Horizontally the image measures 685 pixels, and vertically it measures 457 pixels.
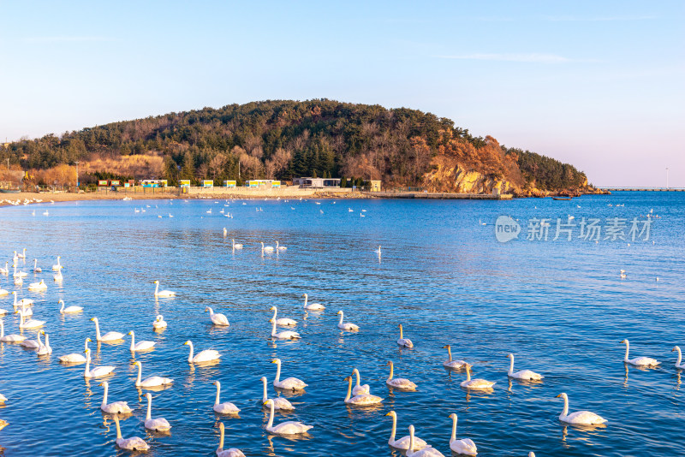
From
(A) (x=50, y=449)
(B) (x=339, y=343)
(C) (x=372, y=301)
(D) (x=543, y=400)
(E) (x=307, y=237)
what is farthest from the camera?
(E) (x=307, y=237)

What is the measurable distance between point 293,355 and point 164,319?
331 inches

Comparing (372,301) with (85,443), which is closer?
(85,443)

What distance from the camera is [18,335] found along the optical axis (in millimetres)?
22266

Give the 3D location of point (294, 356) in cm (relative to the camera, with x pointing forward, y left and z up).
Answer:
(2086, 184, -496)

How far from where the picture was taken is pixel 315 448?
14016 mm

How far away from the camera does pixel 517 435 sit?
14.8 meters

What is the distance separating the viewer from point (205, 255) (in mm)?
48781

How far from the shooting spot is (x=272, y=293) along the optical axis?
32.3 m

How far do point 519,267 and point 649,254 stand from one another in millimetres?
17275

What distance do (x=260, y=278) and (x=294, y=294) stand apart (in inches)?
242

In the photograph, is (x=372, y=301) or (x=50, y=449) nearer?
(x=50, y=449)

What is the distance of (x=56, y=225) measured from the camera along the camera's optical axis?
74312 millimetres

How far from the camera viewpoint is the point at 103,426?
49.5ft

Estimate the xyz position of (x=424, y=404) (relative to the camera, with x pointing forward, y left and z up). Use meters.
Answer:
(16.66, -2.53, -5.45)

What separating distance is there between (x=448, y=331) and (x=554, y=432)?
9.44 m

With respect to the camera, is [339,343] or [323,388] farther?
[339,343]

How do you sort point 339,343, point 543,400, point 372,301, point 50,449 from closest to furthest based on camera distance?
point 50,449 < point 543,400 < point 339,343 < point 372,301

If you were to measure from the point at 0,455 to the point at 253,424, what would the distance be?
20.7ft

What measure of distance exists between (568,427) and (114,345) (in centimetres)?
1701

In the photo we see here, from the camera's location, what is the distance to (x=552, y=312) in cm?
2780

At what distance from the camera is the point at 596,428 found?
15.3m

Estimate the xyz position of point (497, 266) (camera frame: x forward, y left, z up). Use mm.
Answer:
(43625, -12597, -3089)
